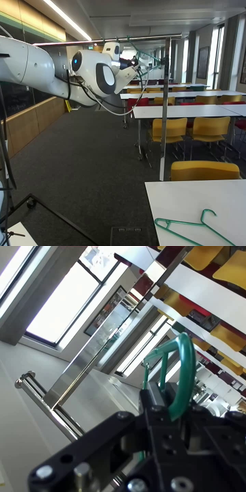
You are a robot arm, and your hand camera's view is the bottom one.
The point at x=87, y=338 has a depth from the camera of 5.11 m.
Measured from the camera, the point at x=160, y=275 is 0.33 m away.
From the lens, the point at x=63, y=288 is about 4.29 m away.
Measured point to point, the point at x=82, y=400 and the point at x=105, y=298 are 2.14 m apart.
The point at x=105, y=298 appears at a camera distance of 4.74 m.
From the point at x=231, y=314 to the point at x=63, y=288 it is 3.16 m.
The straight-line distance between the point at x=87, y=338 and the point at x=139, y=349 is 2.21 m.
